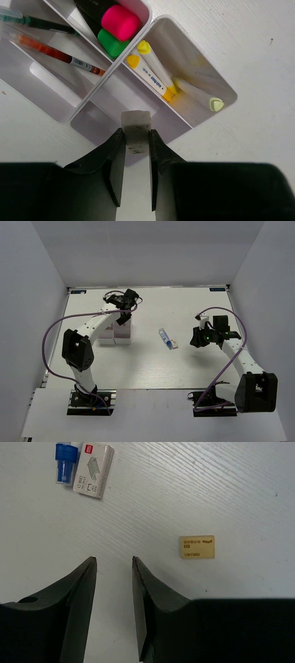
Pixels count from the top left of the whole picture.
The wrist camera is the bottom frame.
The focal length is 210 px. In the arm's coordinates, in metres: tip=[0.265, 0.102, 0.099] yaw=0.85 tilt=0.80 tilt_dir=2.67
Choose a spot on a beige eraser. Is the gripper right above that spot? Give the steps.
Beige eraser: pixel (197, 546)
Where the gripper would land: (137, 544)
Offset right in the picture: about 0.063 m
Offset up in the picture: about 0.001 m
Picture right, in the arm's axes = (cos(yaw), sin(yaw)) = (cos(0.85), sin(0.85)) = (0.660, 0.751)
Picture up, in the arm's axes = (-sin(yaw), cos(yaw)) = (-0.751, 0.660)
Move = offset right * picture right + offset up * picture up = 0.063 * (0.660, 0.751) + 0.001 * (-0.751, 0.660) = (0.041, 0.048) m
New position = tip + move = (0.265, 0.102) + (0.041, 0.048) = (0.306, 0.150) m
Length of the move = sqrt(0.041^2 + 0.048^2) = 0.063 m
Lined up (within 0.02 m)? 0.063 >= 0.02, so no
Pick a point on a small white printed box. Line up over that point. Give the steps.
Small white printed box: pixel (93, 469)
Where the gripper would land: (137, 544)
Offset right in the picture: about -0.044 m
Offset up in the picture: about 0.079 m
Picture right, in the arm's axes = (cos(yaw), sin(yaw)) = (cos(0.85), sin(0.85)) = (0.660, 0.751)
Picture up, in the arm's axes = (-sin(yaw), cos(yaw)) = (-0.751, 0.660)
Move = offset right * picture right + offset up * picture up = -0.044 * (0.660, 0.751) + 0.079 * (-0.751, 0.660) = (-0.088, 0.019) m
New position = tip + move = (0.265, 0.102) + (-0.088, 0.019) = (0.177, 0.121) m
Length of the move = sqrt((-0.088)^2 + 0.019^2) = 0.090 m
Lined up to begin with (within 0.02 m)? 0.090 >= 0.02, so no
